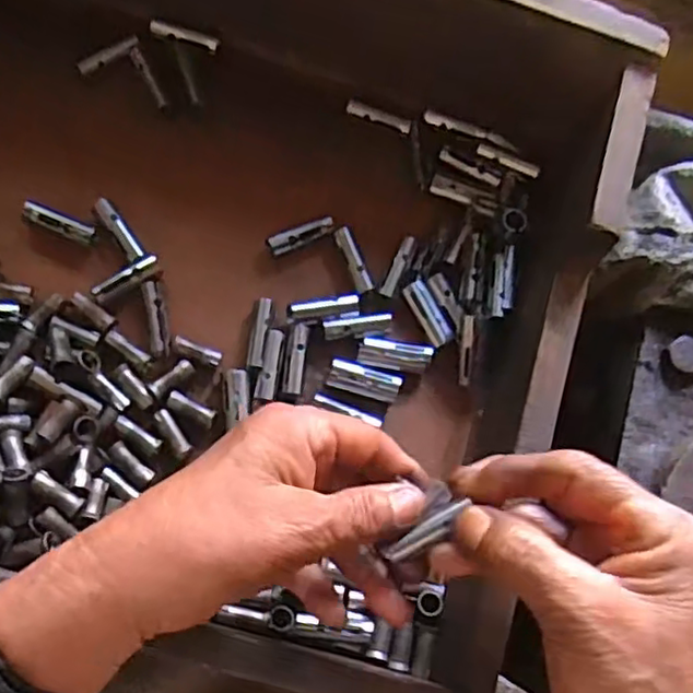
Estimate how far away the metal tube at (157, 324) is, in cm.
36.8
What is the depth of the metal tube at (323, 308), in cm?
37.6
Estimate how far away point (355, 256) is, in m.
0.380
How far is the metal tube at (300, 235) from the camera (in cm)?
38.2
